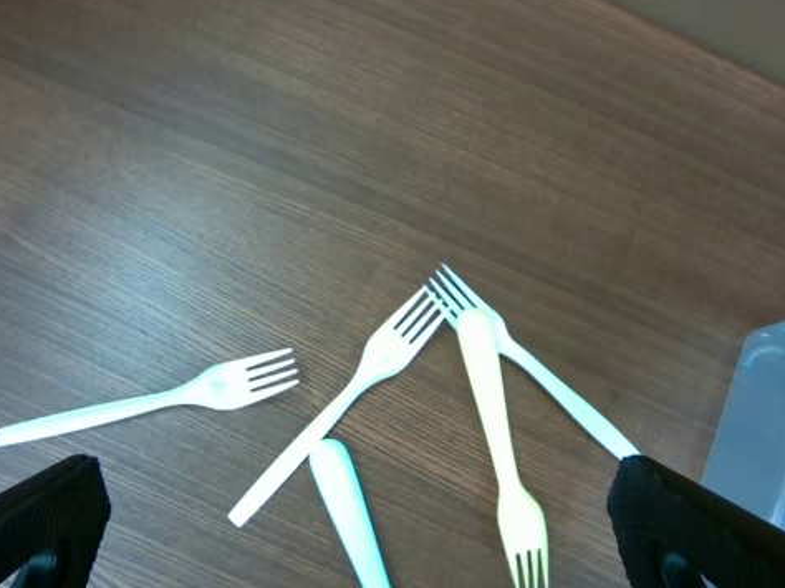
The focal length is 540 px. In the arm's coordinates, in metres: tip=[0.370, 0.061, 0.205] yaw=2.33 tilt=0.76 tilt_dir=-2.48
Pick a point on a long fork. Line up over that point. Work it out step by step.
Long fork: pixel (404, 332)
Where the gripper would land: (324, 462)
Gap right in the image ≈ 0.047 m
Gap up in the image ≈ 0.077 m
Image right, in the arm's axes = (cos(yaw), sin(yaw)) = (cos(2.33), sin(2.33)) = (-0.688, 0.725)
Image up, in the arm's axes = (-sin(yaw), cos(yaw)) = (-0.725, -0.688)
Move = gap right · image right + gap up · image up = 0.047 · (-0.688, 0.725) + 0.077 · (-0.725, -0.688) = (-0.088, -0.019) m
Target = tip + move = (0.370, 0.061) + (-0.088, -0.019) = (0.282, 0.042) m
Distance to move = √((-0.088)² + (-0.019)²) = 0.090 m
Lined up to begin with (within 0.02 m)? 0.090 ≥ 0.02, so no
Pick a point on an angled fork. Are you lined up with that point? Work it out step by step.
Angled fork: pixel (235, 383)
Where the gripper would land: (324, 462)
Gap right in the image ≈ -0.052 m
Gap up in the image ≈ 0.044 m
Image right, in the arm's axes = (cos(yaw), sin(yaw)) = (cos(2.33), sin(2.33)) = (-0.688, 0.725)
Image up, in the arm's axes = (-sin(yaw), cos(yaw)) = (-0.725, -0.688)
Move = gap right · image right + gap up · image up = -0.052 · (-0.688, 0.725) + 0.044 · (-0.725, -0.688) = (0.004, -0.068) m
Target = tip + move = (0.370, 0.061) + (0.004, -0.068) = (0.374, -0.007) m
Distance to move = √(0.004² + (-0.068)²) = 0.068 m
Lined up (within 0.02 m)? 0.068 ≥ 0.02, so no
